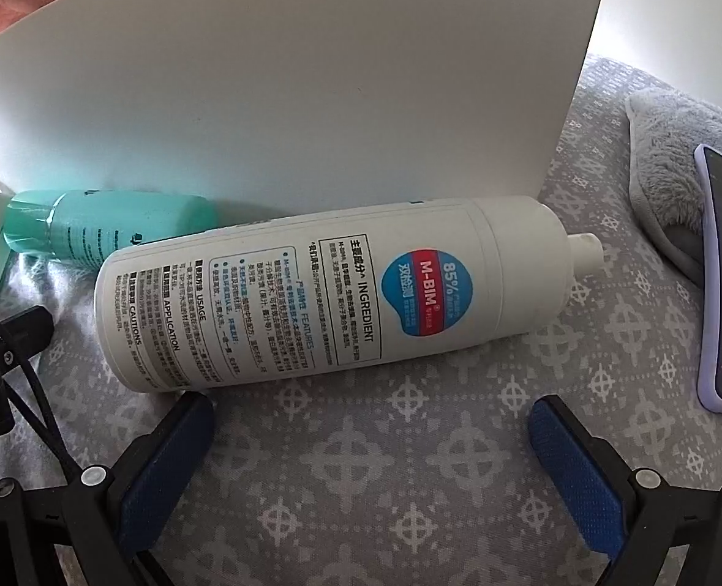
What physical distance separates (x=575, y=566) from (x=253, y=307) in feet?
0.414

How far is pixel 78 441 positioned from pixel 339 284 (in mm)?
116

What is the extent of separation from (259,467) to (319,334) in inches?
1.92

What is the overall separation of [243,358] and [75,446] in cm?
8.5

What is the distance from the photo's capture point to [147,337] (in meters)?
0.093

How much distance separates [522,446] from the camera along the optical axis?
0.109 metres

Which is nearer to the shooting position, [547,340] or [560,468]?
[560,468]

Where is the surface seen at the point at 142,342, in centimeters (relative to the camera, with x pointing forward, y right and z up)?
(9.3, -6.1, -1.4)

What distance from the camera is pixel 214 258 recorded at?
9.7 centimetres

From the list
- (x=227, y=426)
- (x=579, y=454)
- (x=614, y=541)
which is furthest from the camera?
(x=227, y=426)

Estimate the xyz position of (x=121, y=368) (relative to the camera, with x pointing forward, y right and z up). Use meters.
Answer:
(0.095, -0.071, -0.023)

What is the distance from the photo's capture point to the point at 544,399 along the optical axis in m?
0.102

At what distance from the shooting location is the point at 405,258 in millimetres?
99

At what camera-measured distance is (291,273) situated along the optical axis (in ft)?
0.315

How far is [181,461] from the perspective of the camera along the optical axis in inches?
3.39

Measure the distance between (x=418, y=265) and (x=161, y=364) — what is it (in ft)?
0.253

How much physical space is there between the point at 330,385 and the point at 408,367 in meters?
0.027

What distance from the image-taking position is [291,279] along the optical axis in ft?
0.314

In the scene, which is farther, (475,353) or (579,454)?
(475,353)

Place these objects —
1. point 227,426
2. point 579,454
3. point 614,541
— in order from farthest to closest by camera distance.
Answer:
1. point 227,426
2. point 579,454
3. point 614,541

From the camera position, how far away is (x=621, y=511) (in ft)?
0.171

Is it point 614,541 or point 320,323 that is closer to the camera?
point 614,541

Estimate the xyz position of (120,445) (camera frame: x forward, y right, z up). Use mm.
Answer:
(106, -85, -54)
